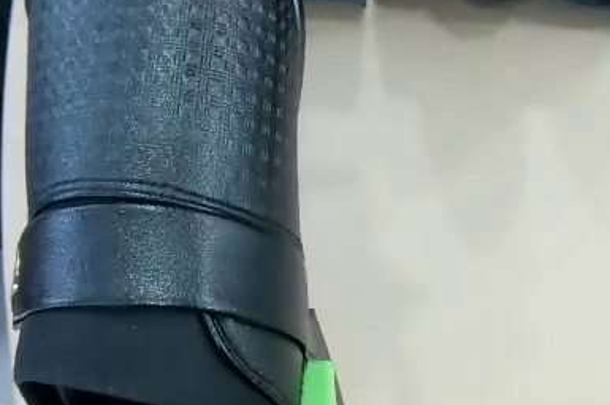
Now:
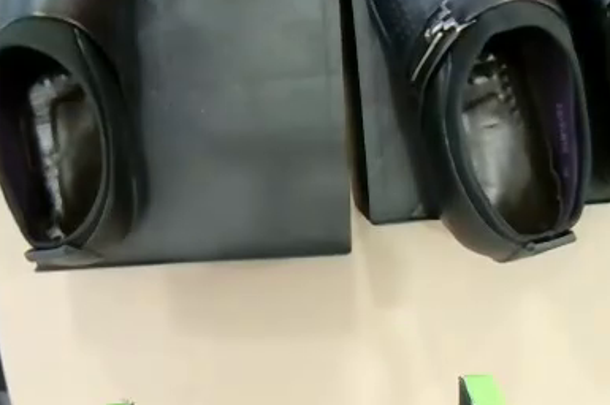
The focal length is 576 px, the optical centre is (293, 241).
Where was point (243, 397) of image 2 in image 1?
hidden
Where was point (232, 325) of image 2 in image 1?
hidden
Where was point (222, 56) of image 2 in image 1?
out of view
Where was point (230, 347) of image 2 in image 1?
hidden
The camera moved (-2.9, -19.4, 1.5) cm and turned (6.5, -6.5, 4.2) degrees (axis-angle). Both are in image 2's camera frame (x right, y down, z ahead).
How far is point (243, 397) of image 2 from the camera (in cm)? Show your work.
Match in image 1: hidden, so can't triangulate
Estimated depth ≈ 42.9 cm
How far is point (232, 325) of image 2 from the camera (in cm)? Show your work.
Match in image 1: hidden, so can't triangulate
Estimated depth ≈ 43.4 cm
